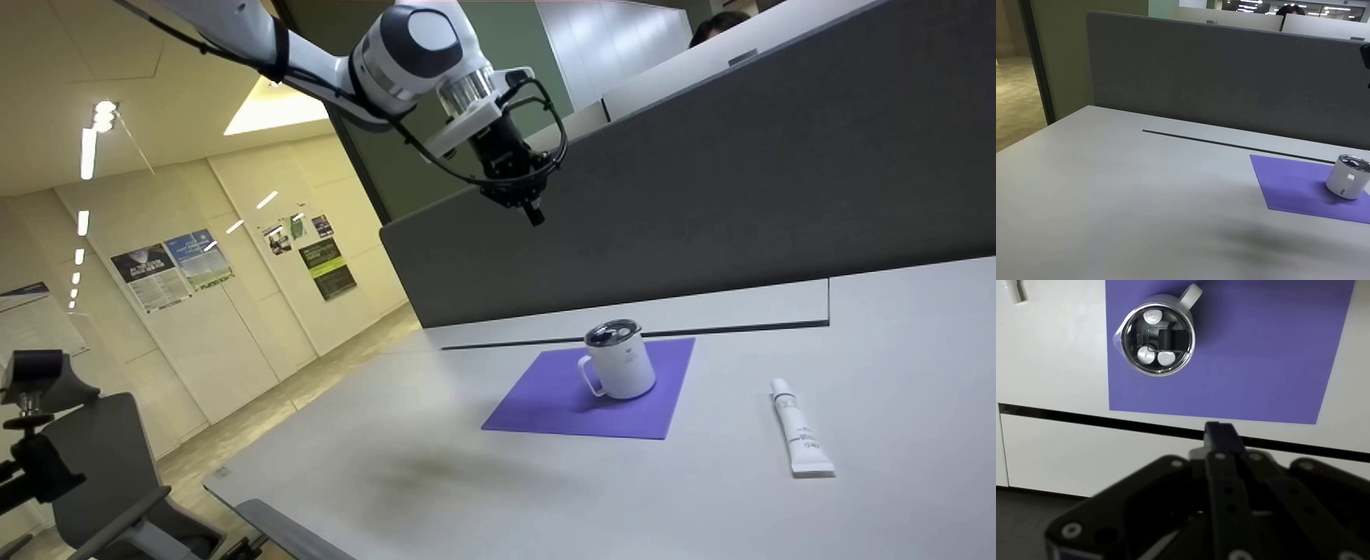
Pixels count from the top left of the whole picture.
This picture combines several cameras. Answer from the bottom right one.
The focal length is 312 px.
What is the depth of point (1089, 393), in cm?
49.7
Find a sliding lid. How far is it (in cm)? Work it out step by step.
Location: (1150, 337)
Opposite edges: (1132, 365), (1182, 314)
Size in the image = √((1182 − 1132)² + (365 − 314)²) = 71 px
Physical size ≈ 8.2 cm
Distance = focal length × physical size ÷ size in the image = 312 × 8.2 ÷ 71 = 36.0 cm
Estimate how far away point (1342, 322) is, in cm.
42.5
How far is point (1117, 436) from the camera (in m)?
0.527
